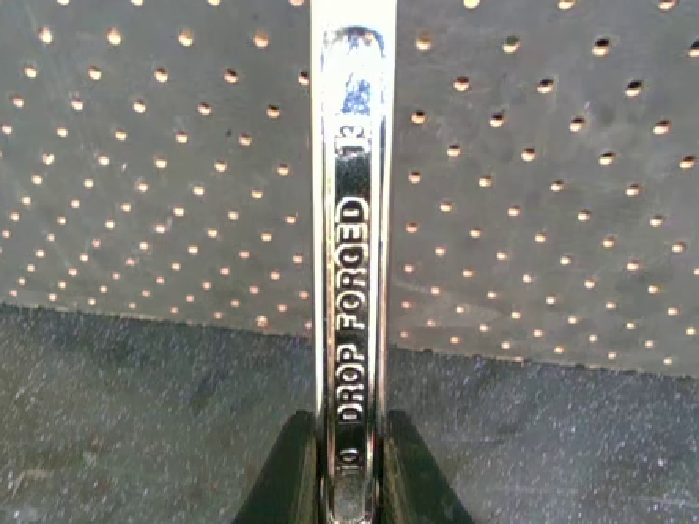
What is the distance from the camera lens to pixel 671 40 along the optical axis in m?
0.148

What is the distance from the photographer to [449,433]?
25.5cm

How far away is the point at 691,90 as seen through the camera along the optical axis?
157 mm

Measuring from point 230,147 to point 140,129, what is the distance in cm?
3.7

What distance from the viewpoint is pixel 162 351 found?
11.52 inches

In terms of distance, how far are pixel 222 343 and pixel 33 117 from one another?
5.89 inches

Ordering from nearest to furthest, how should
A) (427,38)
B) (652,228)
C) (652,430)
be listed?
(427,38) < (652,228) < (652,430)

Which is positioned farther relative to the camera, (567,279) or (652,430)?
(652,430)

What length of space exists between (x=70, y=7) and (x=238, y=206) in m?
0.096

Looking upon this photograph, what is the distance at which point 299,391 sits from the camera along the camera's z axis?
10.78 inches

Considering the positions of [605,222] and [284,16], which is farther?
[605,222]

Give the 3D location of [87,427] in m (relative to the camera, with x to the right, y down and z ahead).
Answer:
(-0.141, 0.089, 0.270)

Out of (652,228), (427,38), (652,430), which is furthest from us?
(652,430)

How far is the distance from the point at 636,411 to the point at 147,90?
26.7 centimetres

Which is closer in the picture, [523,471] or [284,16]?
[284,16]

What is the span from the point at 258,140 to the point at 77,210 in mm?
109

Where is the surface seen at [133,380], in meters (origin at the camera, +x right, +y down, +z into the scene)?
(-0.122, 0.067, 0.284)

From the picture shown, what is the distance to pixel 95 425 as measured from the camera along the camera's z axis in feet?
0.887

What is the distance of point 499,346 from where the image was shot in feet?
0.876

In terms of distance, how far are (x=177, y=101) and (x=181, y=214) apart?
0.061 metres

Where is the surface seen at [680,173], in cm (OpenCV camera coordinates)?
(11.4, -3.0, 17.8)

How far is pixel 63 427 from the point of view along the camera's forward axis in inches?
10.67

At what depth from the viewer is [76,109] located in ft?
0.653
